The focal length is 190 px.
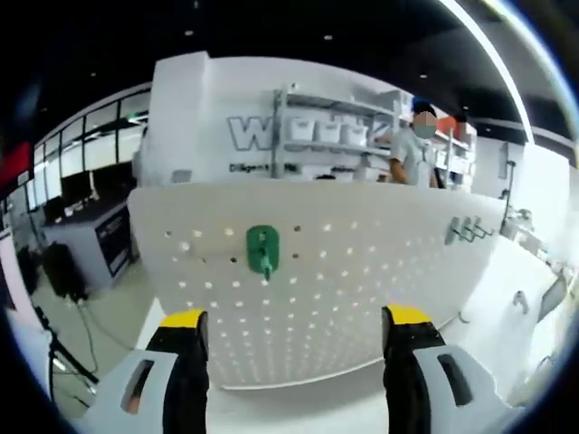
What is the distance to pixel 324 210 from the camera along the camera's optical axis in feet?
0.501

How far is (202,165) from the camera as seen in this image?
228.0cm

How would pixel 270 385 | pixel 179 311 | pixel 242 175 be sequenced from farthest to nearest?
pixel 242 175, pixel 270 385, pixel 179 311

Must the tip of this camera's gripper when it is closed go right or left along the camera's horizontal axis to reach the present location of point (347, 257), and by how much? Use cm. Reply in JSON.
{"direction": "right", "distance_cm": 5.6}

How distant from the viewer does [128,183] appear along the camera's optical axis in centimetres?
167.6

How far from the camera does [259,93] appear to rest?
6.919ft

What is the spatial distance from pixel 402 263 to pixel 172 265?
0.801 feet

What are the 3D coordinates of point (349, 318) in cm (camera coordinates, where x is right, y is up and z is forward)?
(7.4, -12.5, 21.6)

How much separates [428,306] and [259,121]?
256.2 centimetres

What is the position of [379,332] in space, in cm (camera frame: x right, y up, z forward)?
(14.4, -18.3, 25.5)

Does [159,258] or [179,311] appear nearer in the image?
[159,258]

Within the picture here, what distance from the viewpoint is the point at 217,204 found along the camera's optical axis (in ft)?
0.440

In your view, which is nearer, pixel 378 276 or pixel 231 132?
pixel 378 276

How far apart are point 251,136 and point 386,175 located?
75.69 inches

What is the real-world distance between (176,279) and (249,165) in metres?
2.471

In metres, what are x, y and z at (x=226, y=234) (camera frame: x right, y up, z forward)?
(-0.051, -0.011, 0.144)

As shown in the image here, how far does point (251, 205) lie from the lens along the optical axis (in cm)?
14.0

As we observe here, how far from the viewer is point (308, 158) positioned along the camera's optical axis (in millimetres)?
2591

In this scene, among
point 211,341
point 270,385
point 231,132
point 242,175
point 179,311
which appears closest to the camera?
point 179,311

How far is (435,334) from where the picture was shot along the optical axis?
60 millimetres

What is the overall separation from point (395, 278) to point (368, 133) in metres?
2.959

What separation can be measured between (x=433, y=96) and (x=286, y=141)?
3.066 metres

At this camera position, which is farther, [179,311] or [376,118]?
[376,118]

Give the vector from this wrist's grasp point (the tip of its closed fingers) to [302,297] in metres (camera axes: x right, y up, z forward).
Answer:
(0.013, -0.026, 0.059)

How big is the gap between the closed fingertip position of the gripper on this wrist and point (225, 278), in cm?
6.6

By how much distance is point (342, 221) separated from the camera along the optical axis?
160mm

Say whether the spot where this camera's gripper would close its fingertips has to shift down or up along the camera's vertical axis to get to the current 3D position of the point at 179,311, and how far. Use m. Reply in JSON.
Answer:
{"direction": "down", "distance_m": 0.046}
